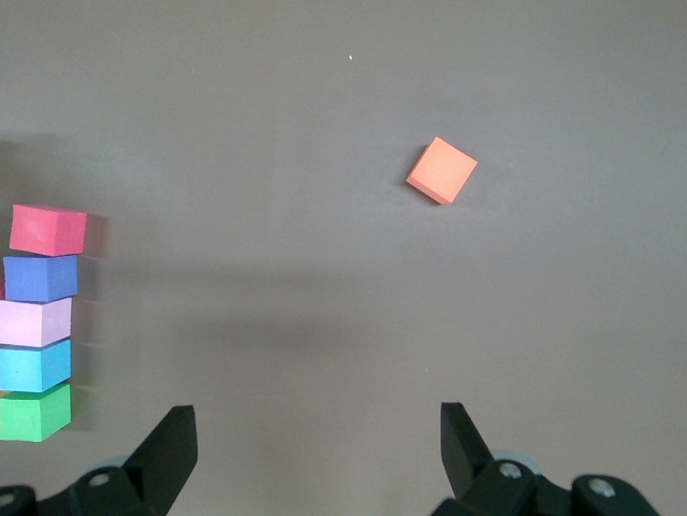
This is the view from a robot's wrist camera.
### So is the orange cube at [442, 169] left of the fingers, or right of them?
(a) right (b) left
a

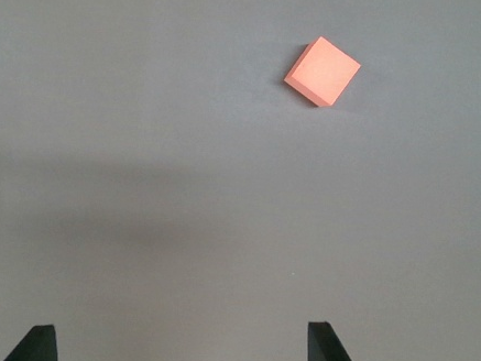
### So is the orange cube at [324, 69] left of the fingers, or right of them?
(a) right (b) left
a

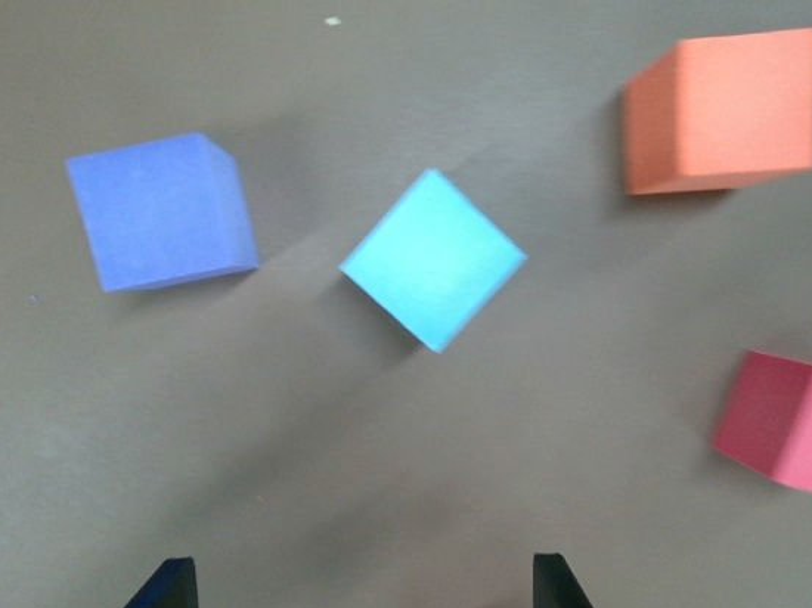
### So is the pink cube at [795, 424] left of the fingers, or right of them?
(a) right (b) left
a

